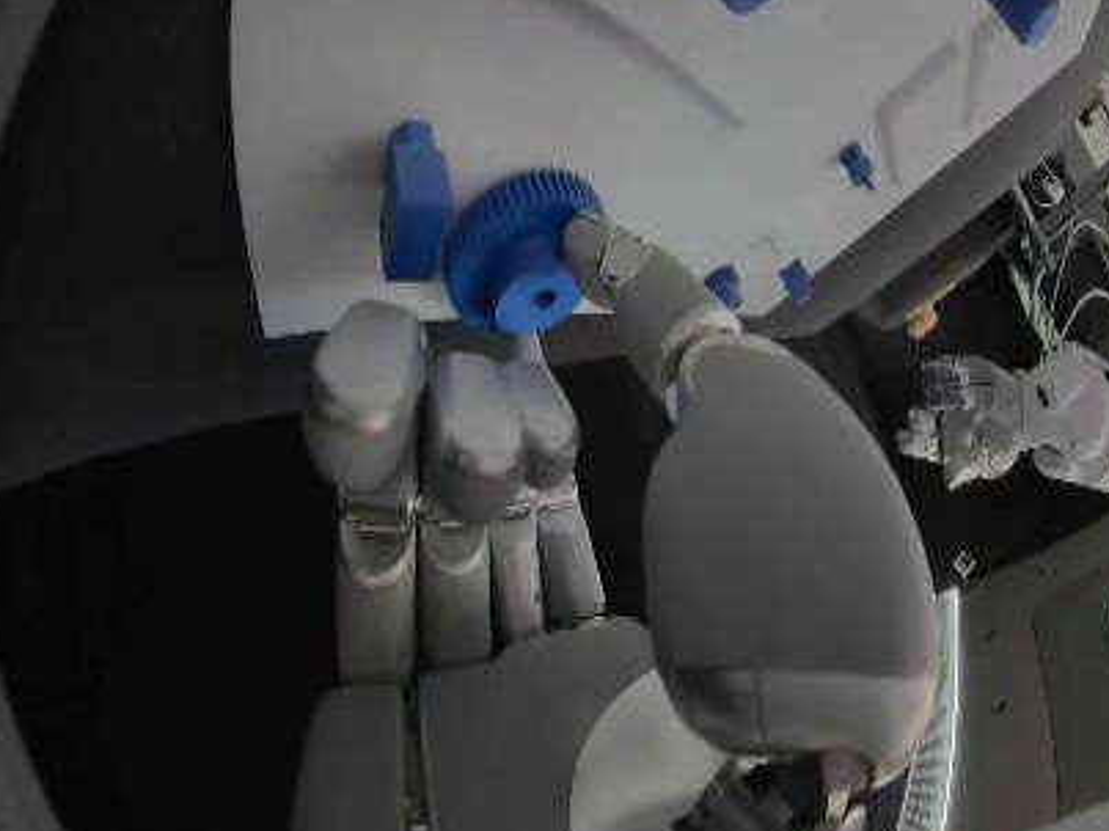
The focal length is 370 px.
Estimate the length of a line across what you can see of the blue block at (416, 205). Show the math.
Actual size ≈ 3.0 cm
Opposite edges: (416, 122), (416, 282)
Apparent size = 282 - 122 = 160 px
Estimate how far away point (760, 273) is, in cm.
25.4
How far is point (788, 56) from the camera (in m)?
0.087
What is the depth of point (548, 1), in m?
0.060
